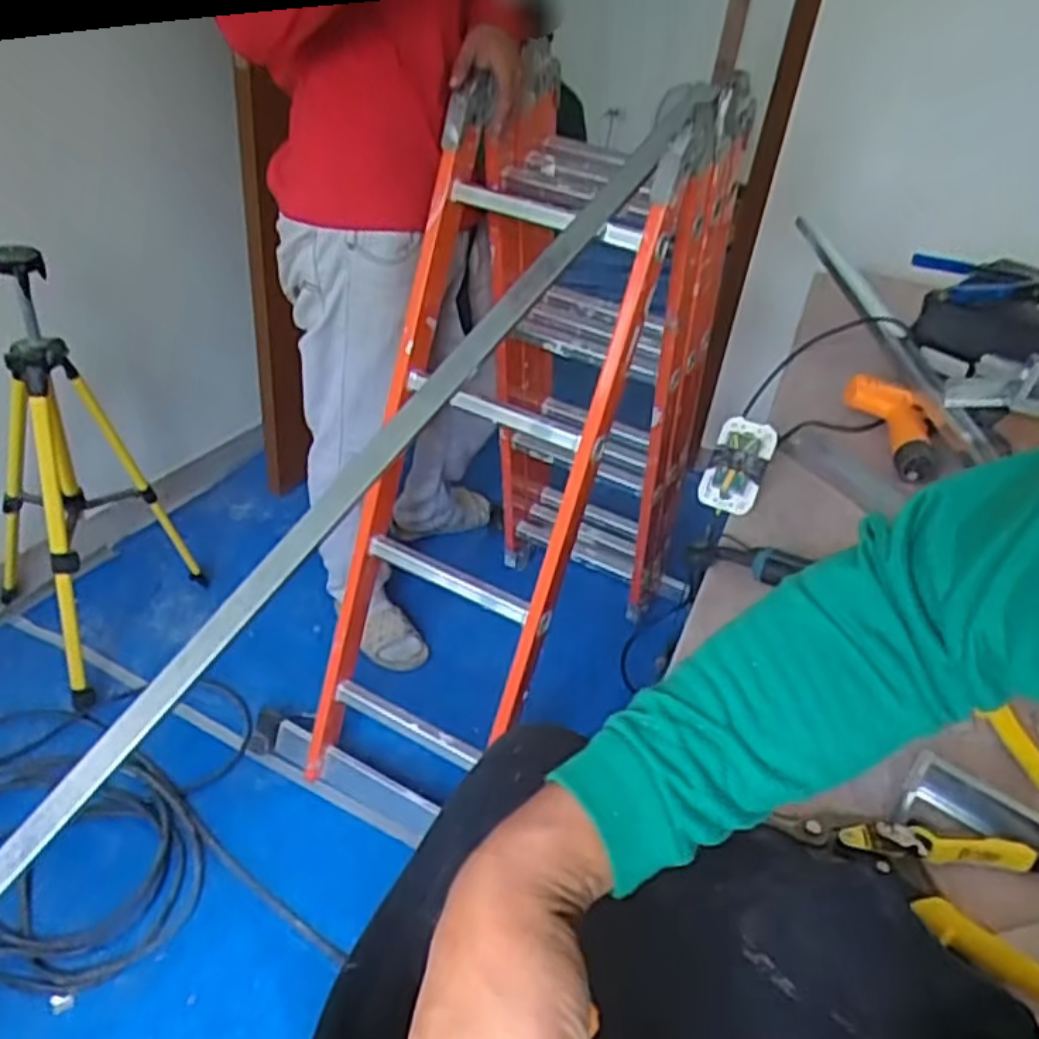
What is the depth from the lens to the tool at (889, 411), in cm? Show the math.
Edge pixels: (857, 374), (933, 477)
Physical size across the line of sight ≈ 17.4 cm
Size in the image = sqrt((933 - 857)^2 + (477 - 374)^2) = 128 px
Focal length ≈ 850 px
Depth = focal length * physical size / size in the image = 850 * 17.4 / 128 = 115.5 cm
